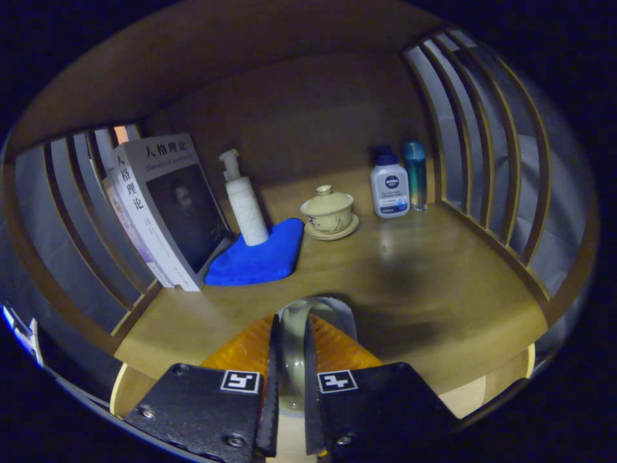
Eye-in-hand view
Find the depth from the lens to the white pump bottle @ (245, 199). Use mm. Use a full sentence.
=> In this image, the depth of the white pump bottle @ (245, 199) is roughly 321 mm.
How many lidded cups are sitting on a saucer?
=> There is one lidded cup on a saucer.
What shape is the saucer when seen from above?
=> The saucer is round.
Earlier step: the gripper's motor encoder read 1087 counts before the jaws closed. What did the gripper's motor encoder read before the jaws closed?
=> 1087 counts
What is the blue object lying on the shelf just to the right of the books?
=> It is a folded blue cloth.
